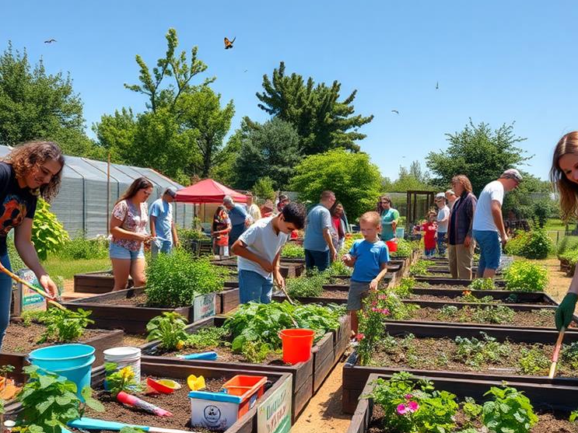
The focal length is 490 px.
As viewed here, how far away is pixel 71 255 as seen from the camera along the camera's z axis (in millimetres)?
13589

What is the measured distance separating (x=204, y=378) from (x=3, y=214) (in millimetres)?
1617

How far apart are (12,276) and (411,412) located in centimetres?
244

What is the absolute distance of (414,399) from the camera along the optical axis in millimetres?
2425

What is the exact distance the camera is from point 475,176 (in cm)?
2368

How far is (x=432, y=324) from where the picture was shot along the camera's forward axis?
4.52m

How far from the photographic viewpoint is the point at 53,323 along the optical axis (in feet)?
15.0

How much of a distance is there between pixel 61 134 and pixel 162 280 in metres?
24.2

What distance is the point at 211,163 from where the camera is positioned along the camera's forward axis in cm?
4152

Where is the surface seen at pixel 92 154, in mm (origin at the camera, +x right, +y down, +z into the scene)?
(-14588, -4633, 37725)

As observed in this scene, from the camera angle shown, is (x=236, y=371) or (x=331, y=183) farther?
(x=331, y=183)

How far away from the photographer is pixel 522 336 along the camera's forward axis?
4246 mm

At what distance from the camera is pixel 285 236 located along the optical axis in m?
4.75

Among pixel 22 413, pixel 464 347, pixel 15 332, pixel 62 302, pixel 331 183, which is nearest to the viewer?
pixel 22 413

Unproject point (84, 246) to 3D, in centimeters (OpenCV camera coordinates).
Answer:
(-559, 83, 1392)

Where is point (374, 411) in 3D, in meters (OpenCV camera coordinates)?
(0.47, 1.07, 2.68)

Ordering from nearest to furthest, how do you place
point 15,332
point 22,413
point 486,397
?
point 22,413 < point 486,397 < point 15,332

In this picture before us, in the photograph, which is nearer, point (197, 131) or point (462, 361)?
point (462, 361)

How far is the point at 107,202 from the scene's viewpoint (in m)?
15.9

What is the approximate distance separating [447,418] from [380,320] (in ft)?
4.02

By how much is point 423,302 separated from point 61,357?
160 inches

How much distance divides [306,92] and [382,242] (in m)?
35.0

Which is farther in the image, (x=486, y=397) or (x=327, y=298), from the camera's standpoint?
(x=327, y=298)
